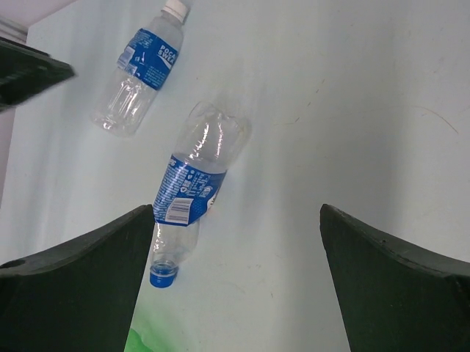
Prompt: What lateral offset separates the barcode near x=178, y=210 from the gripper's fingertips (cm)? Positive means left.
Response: 6.5

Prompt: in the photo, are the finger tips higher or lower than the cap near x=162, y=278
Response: higher

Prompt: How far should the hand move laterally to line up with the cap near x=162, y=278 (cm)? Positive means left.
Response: 9.2

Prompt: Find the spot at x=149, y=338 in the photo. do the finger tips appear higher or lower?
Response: higher

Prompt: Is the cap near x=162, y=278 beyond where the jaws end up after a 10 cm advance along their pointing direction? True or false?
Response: false

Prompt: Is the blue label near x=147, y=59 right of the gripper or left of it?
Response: left

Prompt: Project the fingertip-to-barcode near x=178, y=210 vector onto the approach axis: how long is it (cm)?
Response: 9.3

